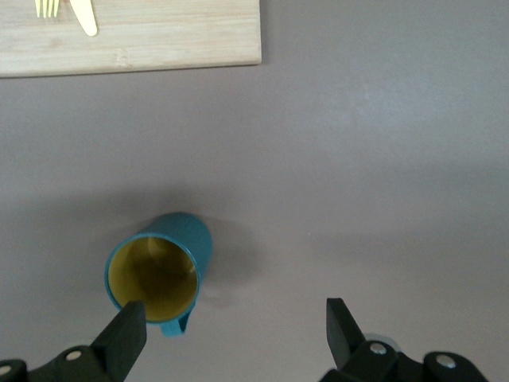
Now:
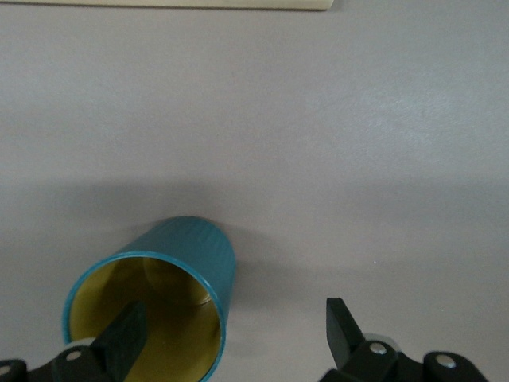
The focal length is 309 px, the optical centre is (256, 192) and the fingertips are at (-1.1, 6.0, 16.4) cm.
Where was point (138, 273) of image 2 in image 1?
[145, 250]
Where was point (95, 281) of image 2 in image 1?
[119, 257]
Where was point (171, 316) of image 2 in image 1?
[169, 279]
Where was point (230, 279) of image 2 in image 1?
[208, 255]
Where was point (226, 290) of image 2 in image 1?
[205, 264]
